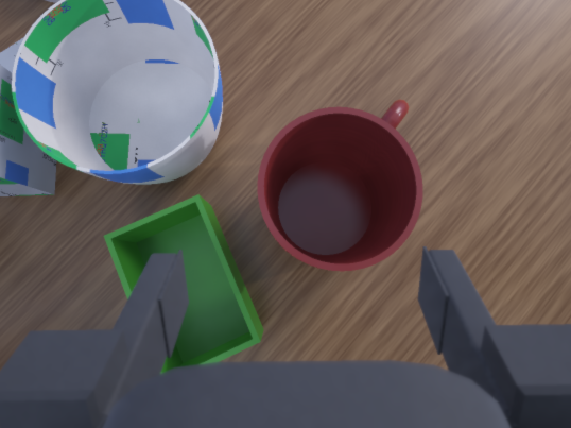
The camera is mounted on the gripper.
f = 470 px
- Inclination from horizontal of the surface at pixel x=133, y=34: 82°
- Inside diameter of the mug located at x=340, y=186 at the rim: 8 cm
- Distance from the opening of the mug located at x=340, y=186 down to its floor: 8 cm
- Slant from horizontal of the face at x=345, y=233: 0°
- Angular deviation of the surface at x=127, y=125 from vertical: 90°
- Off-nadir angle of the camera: 6°
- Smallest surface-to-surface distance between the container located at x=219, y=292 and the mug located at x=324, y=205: 3 cm
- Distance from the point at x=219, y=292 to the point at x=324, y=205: 9 cm
